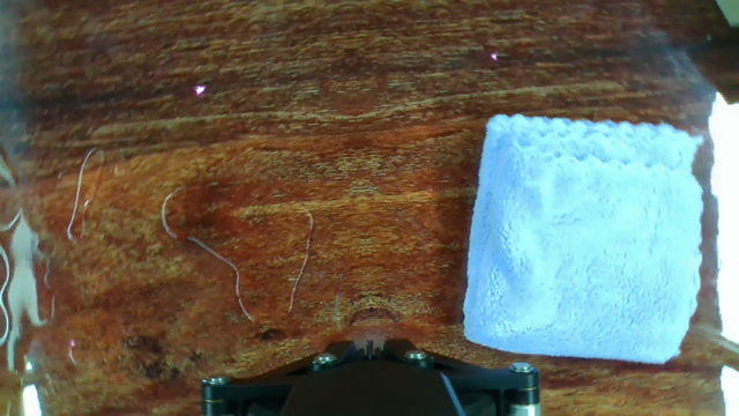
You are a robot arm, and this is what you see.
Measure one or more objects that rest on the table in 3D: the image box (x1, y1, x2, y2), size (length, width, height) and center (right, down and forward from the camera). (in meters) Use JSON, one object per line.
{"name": "light blue folded towel", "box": [464, 116, 703, 363], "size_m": [0.158, 0.146, 0.051], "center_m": [0.144, 0.020, 0.349]}

